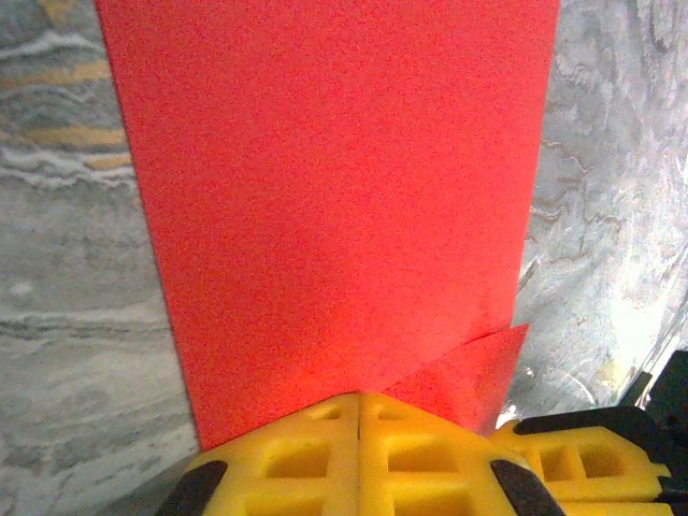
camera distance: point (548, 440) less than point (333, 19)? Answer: No.
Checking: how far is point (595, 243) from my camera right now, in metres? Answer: In this image, the depth of point (595, 243) is roughly 0.185 m.
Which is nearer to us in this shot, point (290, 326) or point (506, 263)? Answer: Of point (290, 326) and point (506, 263), the shallower in depth is point (290, 326).
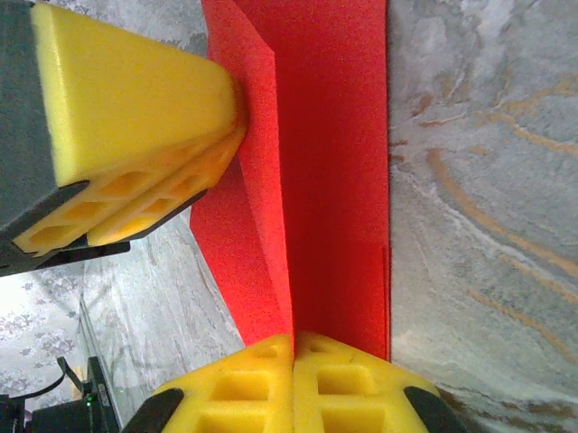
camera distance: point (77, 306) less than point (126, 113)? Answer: No.
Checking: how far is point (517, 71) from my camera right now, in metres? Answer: In this image, the depth of point (517, 71) is roughly 0.061 m.
